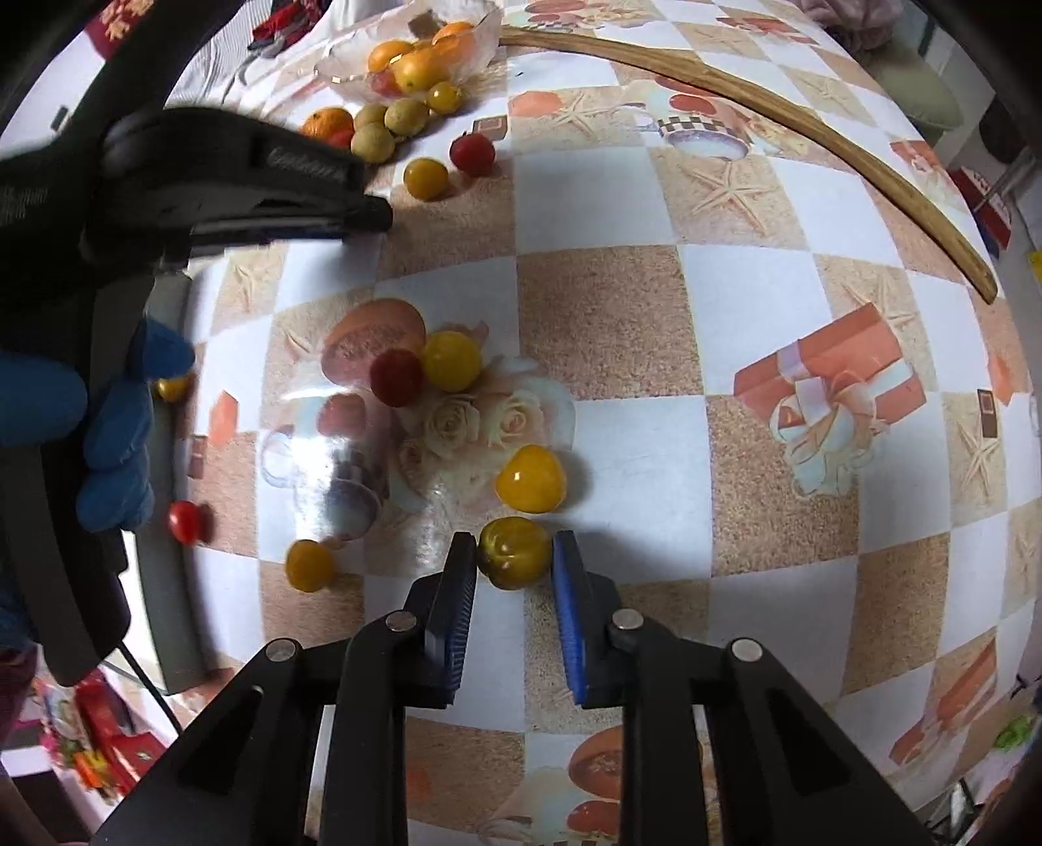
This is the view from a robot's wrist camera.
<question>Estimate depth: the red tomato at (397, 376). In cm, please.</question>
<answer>About 13.8 centimetres.</answer>
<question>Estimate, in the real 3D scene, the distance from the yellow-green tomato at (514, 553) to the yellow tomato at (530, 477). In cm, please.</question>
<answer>About 2.3 centimetres.</answer>
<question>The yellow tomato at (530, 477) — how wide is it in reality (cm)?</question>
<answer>About 2.2 centimetres.</answer>
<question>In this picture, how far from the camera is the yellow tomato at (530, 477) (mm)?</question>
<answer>About 121 millimetres.</answer>
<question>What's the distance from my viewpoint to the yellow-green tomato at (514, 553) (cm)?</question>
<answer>About 11.2 centimetres.</answer>
